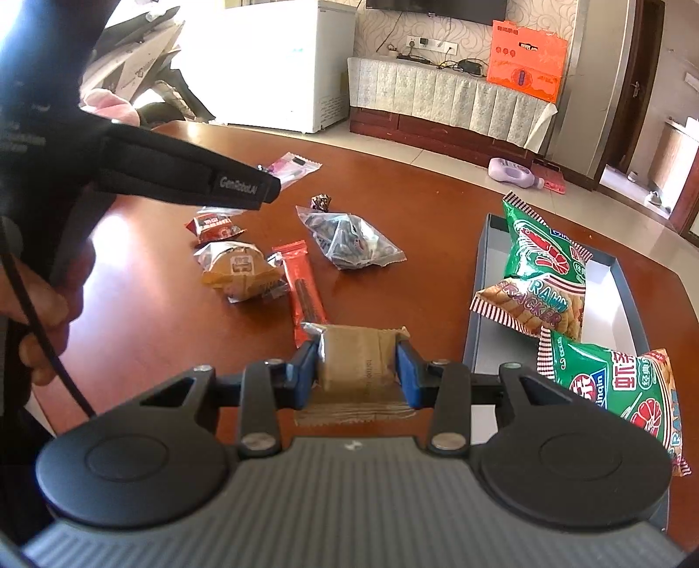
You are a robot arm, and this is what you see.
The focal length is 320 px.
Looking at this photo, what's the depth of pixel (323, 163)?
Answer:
489 millimetres
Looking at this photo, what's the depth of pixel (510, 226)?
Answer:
258 millimetres
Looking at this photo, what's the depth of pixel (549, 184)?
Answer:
1609 millimetres
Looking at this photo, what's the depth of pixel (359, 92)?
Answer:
1798 millimetres
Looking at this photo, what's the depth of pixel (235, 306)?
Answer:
266 millimetres
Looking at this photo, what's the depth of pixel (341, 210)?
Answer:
390 millimetres
